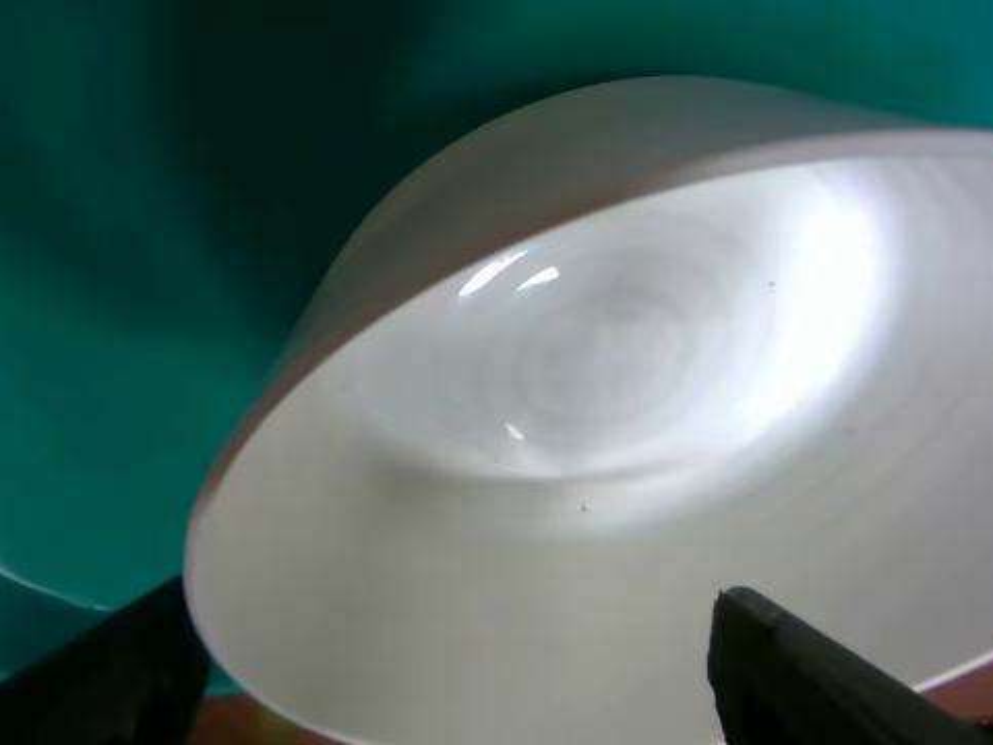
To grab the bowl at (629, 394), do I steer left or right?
Relative to the end effector, the bowl at (629, 394) falls on the right.
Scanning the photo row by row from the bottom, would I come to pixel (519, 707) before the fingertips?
Yes.
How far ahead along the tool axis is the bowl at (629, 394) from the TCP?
The axial distance from the jaws to the bowl at (629, 394) is 3.0 centimetres.
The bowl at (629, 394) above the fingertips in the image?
Yes.
